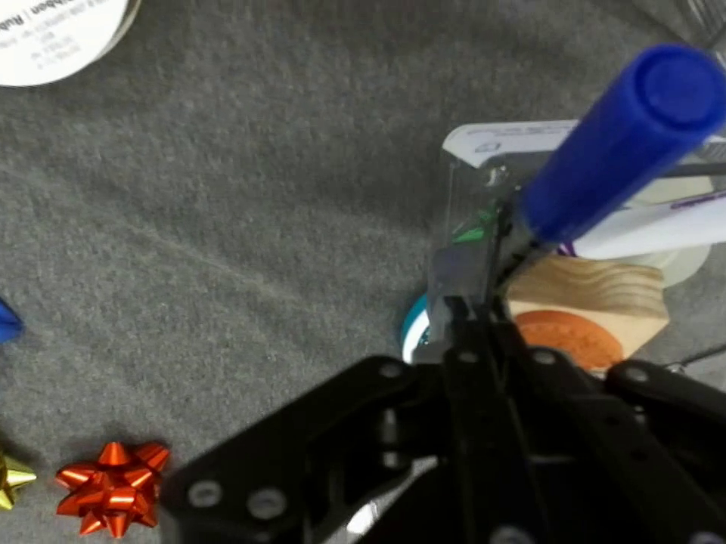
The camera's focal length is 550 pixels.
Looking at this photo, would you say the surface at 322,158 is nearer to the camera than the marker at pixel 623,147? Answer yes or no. no
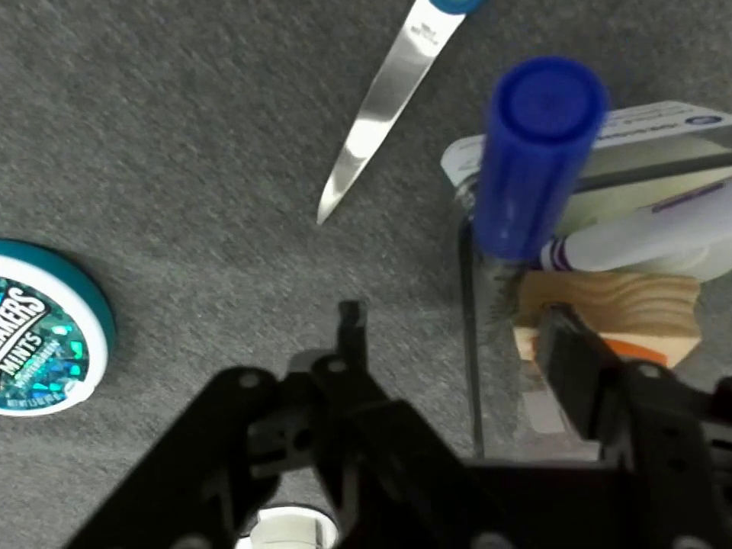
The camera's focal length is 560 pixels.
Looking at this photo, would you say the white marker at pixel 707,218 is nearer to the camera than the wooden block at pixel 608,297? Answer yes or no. yes
